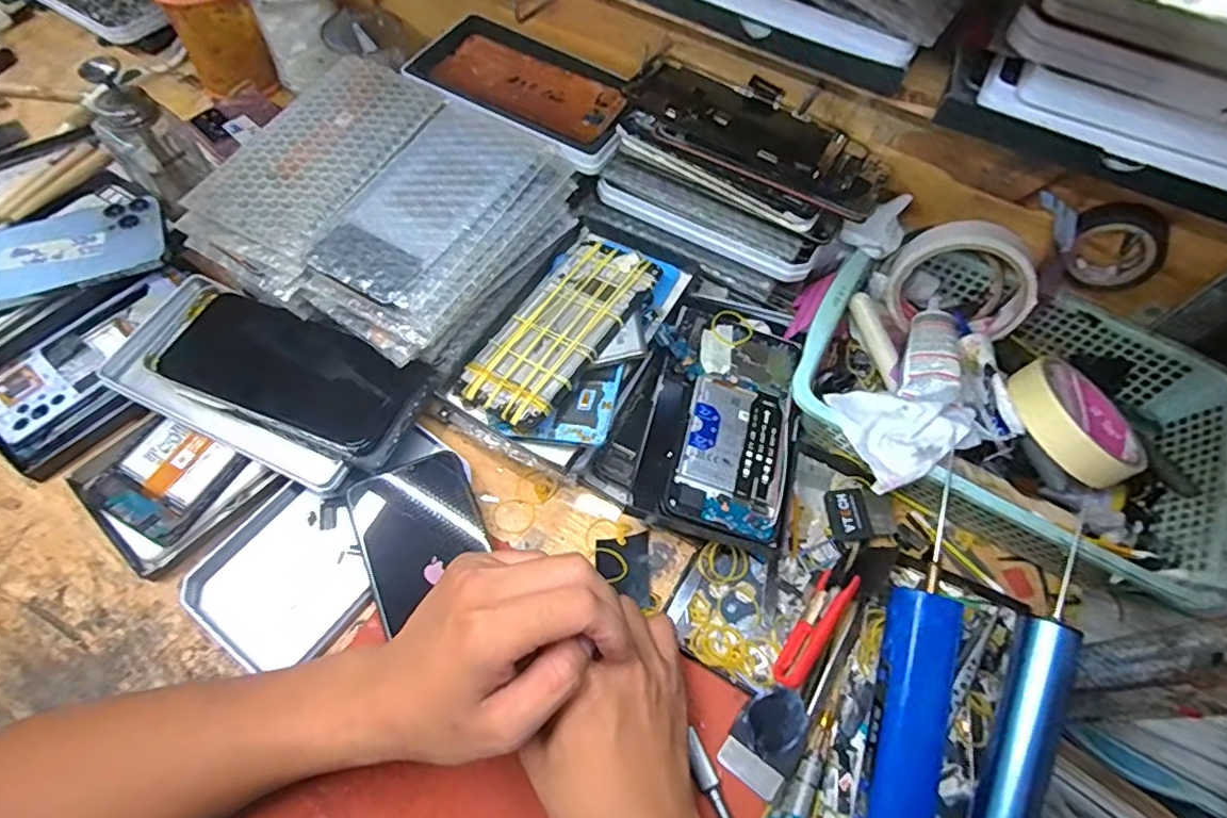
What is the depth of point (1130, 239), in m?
0.39
